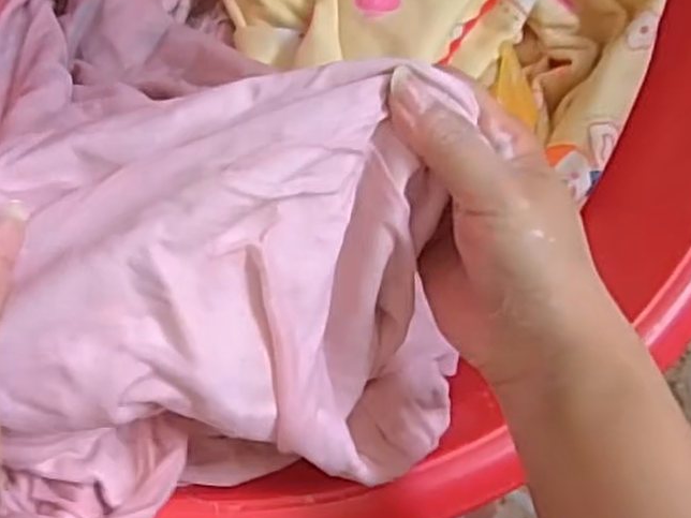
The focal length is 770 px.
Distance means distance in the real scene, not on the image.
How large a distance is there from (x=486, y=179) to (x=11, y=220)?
171 millimetres

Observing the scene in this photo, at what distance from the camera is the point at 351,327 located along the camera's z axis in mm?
332

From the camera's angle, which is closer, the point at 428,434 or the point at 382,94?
the point at 382,94

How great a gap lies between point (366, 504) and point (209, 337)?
0.16m

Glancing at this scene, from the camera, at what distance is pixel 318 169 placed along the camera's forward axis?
0.29 m

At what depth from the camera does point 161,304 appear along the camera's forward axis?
0.893 ft

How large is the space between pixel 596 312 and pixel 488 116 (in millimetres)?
83

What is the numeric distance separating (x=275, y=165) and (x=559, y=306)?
0.365 feet

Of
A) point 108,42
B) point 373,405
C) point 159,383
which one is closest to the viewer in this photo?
point 159,383

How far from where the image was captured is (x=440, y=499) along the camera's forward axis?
0.41m

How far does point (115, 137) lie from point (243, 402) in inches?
4.45

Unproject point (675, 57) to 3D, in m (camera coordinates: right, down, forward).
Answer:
(0.197, -0.124, 0.538)

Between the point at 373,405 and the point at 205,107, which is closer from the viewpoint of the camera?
the point at 205,107

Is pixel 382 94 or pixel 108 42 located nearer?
pixel 382 94

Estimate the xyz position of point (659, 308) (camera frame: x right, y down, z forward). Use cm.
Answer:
(16.8, 2.8, 47.6)

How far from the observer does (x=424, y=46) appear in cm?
48.3

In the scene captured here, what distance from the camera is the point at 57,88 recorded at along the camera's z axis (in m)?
0.43

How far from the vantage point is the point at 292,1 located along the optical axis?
0.50 metres

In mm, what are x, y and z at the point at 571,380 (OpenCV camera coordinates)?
(77, 43, 297)

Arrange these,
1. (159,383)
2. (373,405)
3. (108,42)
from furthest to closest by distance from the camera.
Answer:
1. (108,42)
2. (373,405)
3. (159,383)

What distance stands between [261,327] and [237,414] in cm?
3.5

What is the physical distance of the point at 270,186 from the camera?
0.913 feet

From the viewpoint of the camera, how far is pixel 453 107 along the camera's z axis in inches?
12.03
